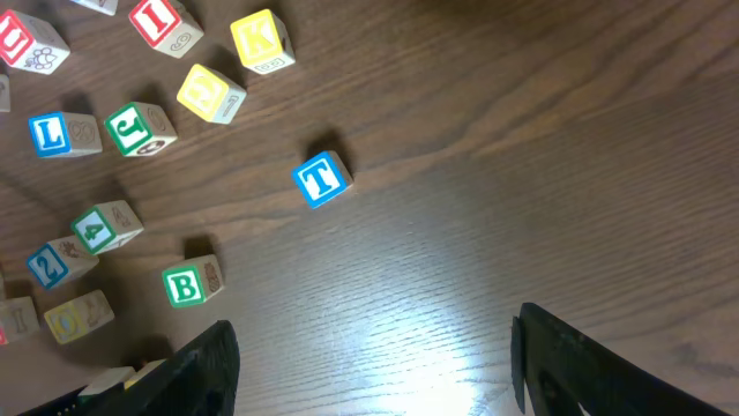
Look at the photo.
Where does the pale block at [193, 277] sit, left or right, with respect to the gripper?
left
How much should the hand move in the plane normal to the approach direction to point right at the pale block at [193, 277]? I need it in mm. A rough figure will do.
left 132; down 96
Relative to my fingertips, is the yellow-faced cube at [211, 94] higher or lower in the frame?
higher
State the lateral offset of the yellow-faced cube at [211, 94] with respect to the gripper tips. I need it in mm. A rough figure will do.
left 109
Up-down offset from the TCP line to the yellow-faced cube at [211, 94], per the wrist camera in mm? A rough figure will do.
up 34
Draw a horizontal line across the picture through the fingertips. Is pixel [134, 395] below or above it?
below
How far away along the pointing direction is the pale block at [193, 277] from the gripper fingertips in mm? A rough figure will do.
162
